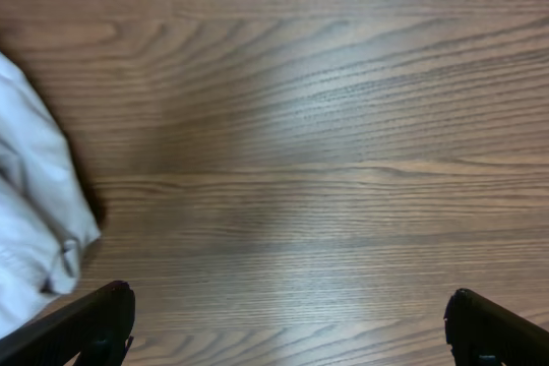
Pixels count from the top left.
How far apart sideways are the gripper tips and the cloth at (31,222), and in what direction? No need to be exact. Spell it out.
eighteen centimetres left
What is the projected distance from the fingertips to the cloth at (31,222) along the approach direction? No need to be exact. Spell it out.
twelve centimetres
